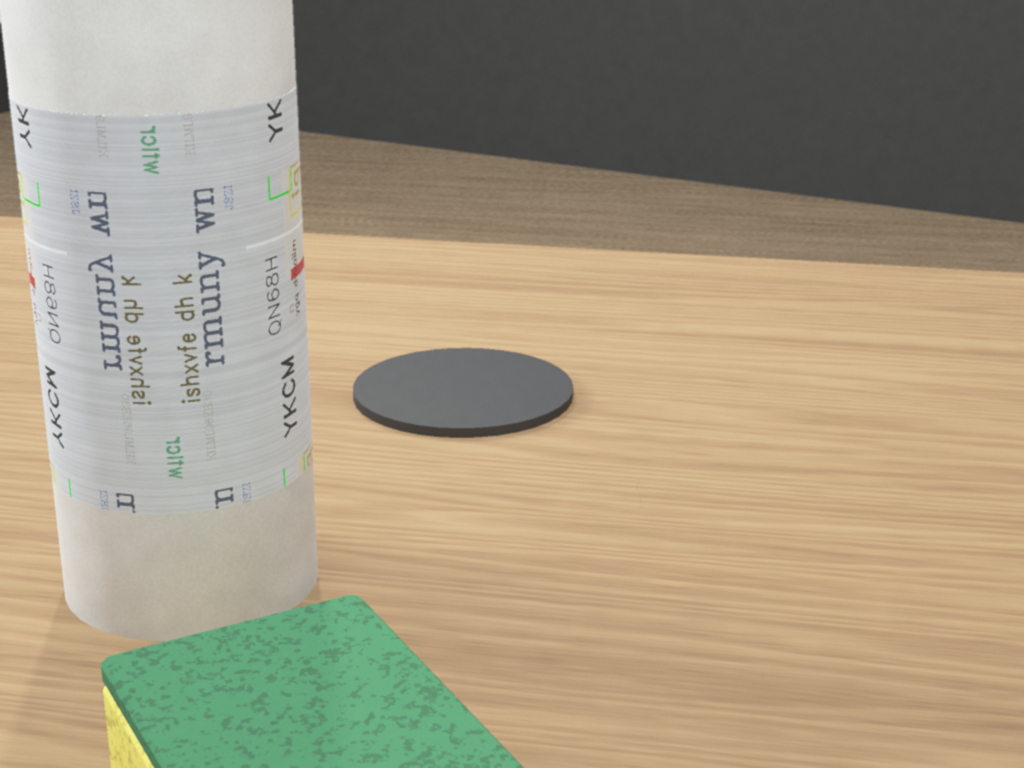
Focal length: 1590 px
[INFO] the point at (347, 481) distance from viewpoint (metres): 0.6
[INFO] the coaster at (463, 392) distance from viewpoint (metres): 0.6
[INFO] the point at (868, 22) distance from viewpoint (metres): 3.5
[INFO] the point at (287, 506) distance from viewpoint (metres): 0.5
